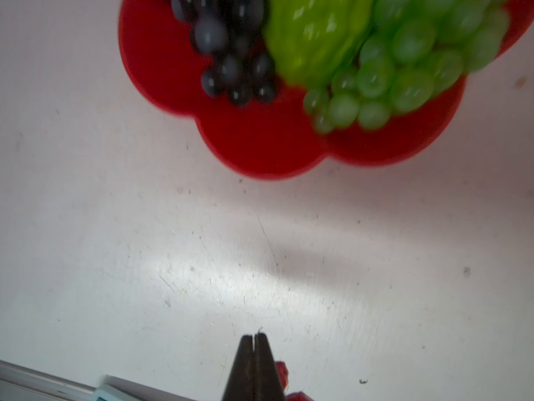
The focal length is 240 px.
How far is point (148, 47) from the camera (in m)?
0.163
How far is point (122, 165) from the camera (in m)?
0.216
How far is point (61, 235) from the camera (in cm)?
23.0
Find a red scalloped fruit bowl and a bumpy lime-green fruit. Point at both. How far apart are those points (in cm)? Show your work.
Red scalloped fruit bowl: pixel (262, 139), depth ≈ 17.3 cm
Bumpy lime-green fruit: pixel (316, 33), depth ≈ 12.7 cm
Difference across the image ≈ 4.9 cm
Depth difference = 17.3 − 12.7 = 4.6 cm
Distance = √(difference across the image² + depth difference²) = √(4.9² + 4.6²) = 6.7 cm
